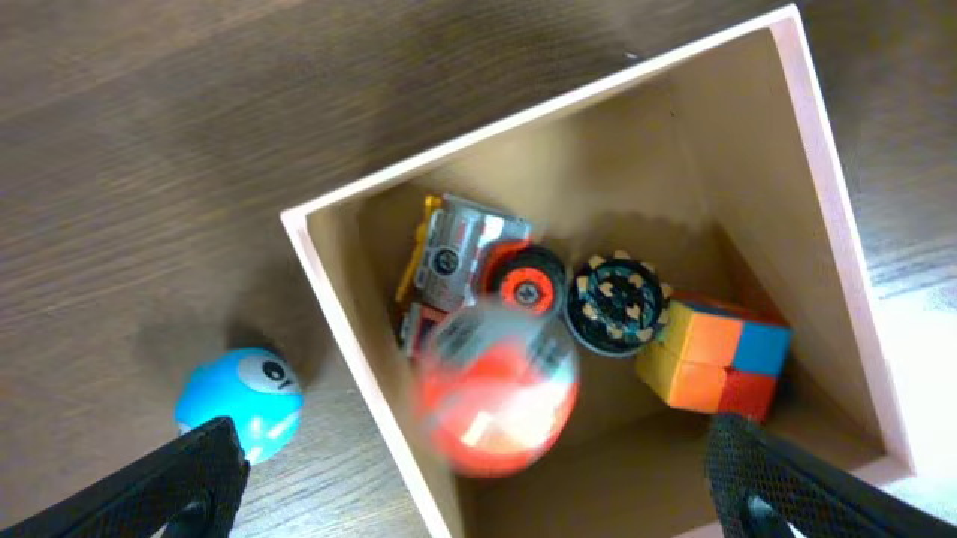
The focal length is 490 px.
the blue face ball sideways distance from gripper (cm) = left: 11
end effector to the blue face ball axial (cm) = 11
